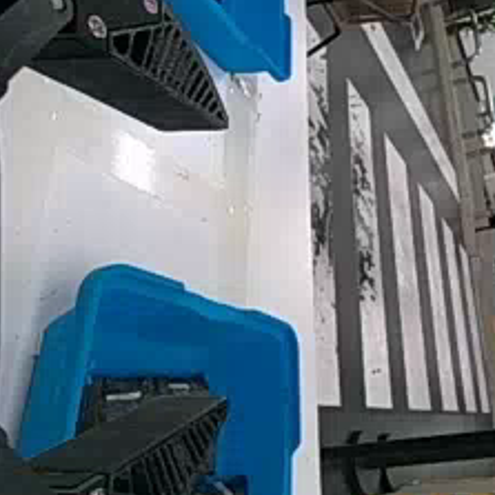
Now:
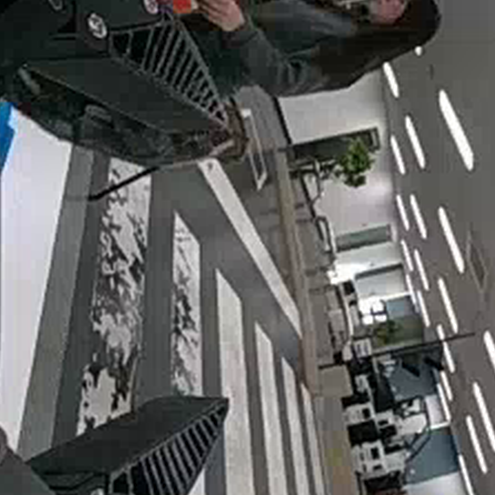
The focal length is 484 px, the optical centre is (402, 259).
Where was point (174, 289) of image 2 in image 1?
[352, 153]
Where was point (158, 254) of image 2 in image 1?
[337, 120]
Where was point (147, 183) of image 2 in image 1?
[323, 52]
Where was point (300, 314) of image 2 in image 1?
[458, 176]
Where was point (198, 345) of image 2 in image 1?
[374, 204]
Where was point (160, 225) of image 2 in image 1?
[337, 92]
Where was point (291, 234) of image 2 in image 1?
[449, 95]
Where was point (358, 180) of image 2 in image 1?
out of view
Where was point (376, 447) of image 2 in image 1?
out of view
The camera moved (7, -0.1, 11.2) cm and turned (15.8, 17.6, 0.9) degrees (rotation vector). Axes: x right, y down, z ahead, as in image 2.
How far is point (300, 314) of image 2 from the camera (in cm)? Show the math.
Match in image 1: (458, 176)
Lens distortion: small
Without the rotation = (458, 176) rotated by (-15.8, -17.6, -0.9) degrees = (307, 312)
Disparity in x = 307 - 300 = 7 px, too small to triangulate
Depth ~ 713.2 cm
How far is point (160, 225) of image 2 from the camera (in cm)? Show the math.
Match in image 1: (337, 92)
Lens distortion: small
Without the rotation = (337, 92) rotated by (-15.8, -17.6, -0.9) degrees = (180, 226)
Disparity in x = 180 - 160 = 20 px
Pixels from centre = 180 - 402 = -222 px
Depth = (focal length * move right - pixels from centre * move ahead) / disparity = (484 * 7 - (-222) * 11.2) / 20 = (3388 - (-2486.4)) / 20 = 5874.4 / 20 = 293.7 cm
